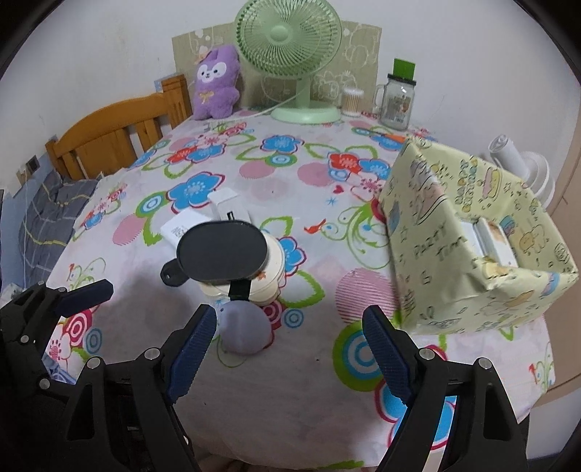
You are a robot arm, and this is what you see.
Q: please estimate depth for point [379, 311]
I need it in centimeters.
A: 10.3
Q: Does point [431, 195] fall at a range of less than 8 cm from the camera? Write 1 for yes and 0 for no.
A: 0
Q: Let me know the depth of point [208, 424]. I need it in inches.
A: 4.5
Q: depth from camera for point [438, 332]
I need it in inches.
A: 5.4
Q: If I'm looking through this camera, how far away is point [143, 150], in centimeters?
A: 65.0
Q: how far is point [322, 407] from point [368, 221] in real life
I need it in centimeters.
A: 19.2
